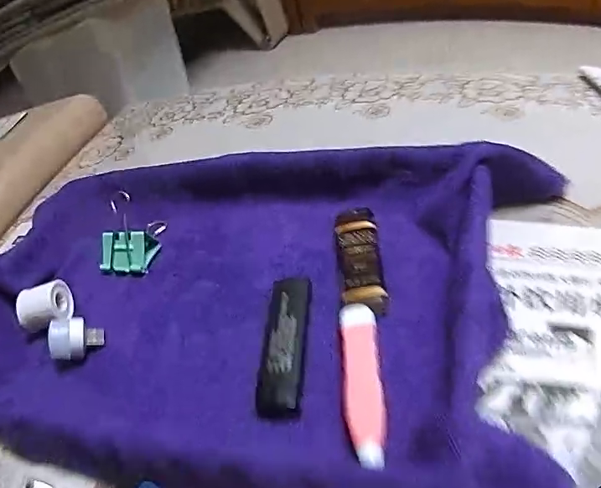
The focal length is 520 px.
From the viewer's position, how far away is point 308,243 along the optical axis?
1.026 ft

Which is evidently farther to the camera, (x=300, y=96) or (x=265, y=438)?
(x=300, y=96)

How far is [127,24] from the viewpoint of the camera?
1404mm

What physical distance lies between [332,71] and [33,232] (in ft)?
4.738

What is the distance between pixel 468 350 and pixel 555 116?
0.280 meters

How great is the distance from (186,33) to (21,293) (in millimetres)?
2223

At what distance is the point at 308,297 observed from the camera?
26.7 cm

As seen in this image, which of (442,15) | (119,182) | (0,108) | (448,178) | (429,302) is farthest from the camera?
(0,108)

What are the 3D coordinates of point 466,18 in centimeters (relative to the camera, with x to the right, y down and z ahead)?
(60.9, -91.2, 183.3)

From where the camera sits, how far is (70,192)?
401 mm

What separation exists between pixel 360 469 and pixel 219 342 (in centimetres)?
12.7

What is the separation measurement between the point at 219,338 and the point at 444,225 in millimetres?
139

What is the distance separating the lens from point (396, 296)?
264 mm

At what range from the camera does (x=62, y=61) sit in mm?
1445

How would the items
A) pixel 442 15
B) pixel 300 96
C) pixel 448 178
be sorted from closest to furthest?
1. pixel 448 178
2. pixel 300 96
3. pixel 442 15

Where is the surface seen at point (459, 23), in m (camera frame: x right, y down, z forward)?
(0.578, -0.879, 1.821)

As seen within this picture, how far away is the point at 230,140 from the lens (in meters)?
0.466

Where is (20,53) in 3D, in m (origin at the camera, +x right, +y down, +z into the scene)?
(-0.918, -0.651, 1.430)

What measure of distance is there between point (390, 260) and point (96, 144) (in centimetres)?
42.6

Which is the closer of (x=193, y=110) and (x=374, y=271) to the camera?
(x=374, y=271)

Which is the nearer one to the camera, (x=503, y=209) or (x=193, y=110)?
(x=503, y=209)

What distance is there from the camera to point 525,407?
201mm

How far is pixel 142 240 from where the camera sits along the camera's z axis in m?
0.335
